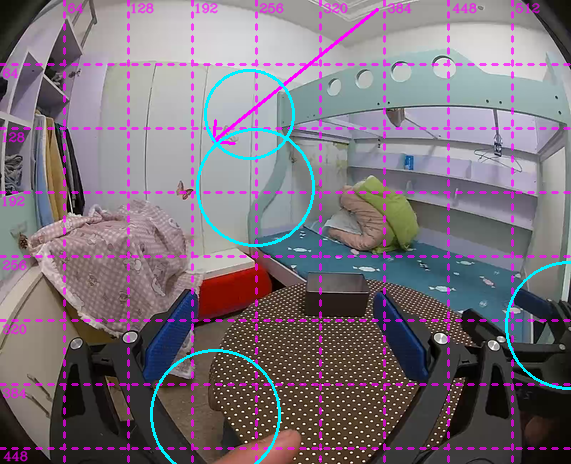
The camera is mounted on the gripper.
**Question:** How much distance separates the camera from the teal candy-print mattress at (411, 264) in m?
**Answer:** Approximately 1.32 m

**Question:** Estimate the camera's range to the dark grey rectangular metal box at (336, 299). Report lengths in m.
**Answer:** Approximately 0.45 m

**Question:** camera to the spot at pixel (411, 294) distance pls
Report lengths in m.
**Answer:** Approximately 0.52 m

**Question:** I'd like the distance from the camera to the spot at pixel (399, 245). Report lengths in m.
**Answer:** Approximately 1.57 m

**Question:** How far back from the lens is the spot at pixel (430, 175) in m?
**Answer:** Approximately 1.51 m

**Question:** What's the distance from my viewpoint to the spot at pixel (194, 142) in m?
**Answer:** Approximately 1.35 m

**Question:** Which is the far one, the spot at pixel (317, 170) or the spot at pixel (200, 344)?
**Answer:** The spot at pixel (317, 170)

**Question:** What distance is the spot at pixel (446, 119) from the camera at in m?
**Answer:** Approximately 1.27 m

